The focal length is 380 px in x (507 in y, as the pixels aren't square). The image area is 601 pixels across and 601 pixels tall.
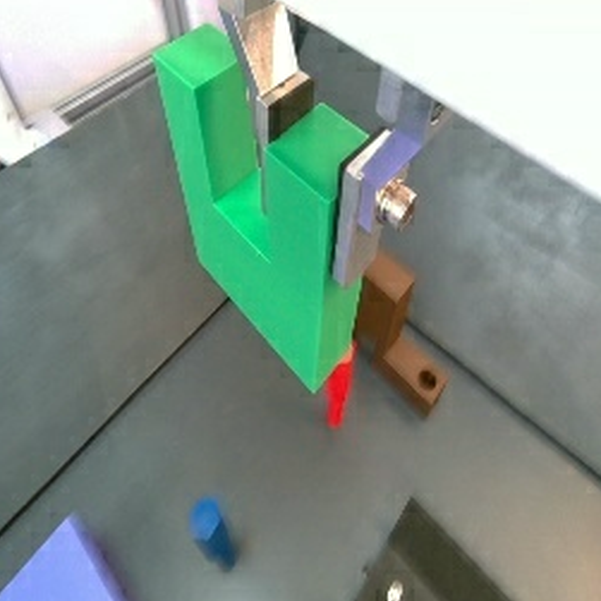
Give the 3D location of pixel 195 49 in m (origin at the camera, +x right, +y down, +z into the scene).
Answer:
(-0.049, -0.088, 0.173)

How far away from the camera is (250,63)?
0.425 ft

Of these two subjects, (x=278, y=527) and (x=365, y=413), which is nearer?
(x=278, y=527)

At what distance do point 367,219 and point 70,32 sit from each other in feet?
2.629

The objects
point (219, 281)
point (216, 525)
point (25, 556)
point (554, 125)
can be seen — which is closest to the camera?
point (554, 125)

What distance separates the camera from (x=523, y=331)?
0.373 m

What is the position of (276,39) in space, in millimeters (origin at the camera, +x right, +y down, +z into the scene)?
(-9, -71, 135)

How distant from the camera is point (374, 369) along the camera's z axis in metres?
0.431

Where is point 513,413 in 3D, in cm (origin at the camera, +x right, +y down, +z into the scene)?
(22.9, 9.1, 40.5)

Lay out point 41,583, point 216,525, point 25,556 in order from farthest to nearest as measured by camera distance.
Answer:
point 25,556, point 41,583, point 216,525

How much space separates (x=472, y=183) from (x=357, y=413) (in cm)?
20.8

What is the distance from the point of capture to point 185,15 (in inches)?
31.51

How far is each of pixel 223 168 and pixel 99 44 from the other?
729mm

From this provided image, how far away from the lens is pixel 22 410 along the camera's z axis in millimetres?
348

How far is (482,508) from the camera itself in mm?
358

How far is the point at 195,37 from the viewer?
0.585ft

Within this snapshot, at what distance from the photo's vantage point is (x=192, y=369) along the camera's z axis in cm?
43.1

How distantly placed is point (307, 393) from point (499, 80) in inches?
14.52

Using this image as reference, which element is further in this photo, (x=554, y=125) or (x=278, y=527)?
(x=278, y=527)

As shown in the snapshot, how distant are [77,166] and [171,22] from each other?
55.4cm

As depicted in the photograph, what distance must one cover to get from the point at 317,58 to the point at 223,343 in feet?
0.891

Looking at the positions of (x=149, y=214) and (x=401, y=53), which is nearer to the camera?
(x=401, y=53)

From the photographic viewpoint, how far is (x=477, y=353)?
1.375ft
